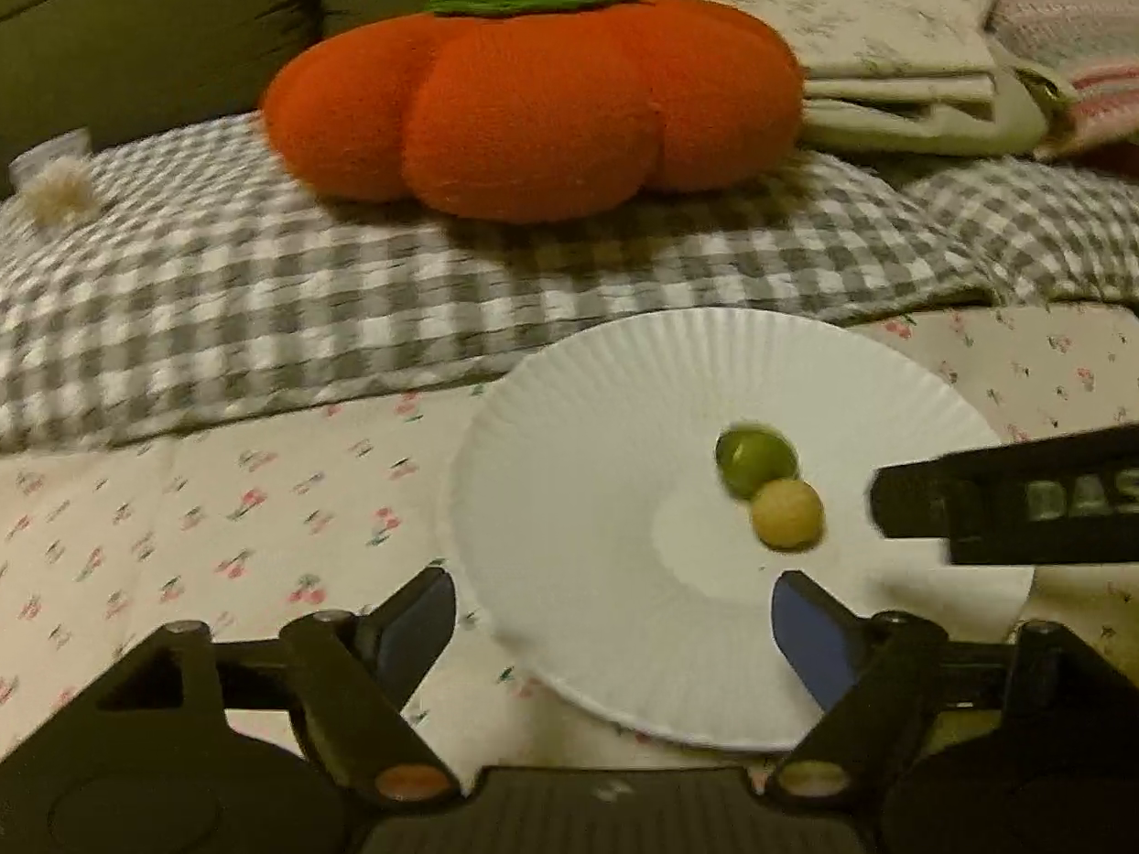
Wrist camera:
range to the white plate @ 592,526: 25 centimetres
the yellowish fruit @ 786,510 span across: 3 centimetres
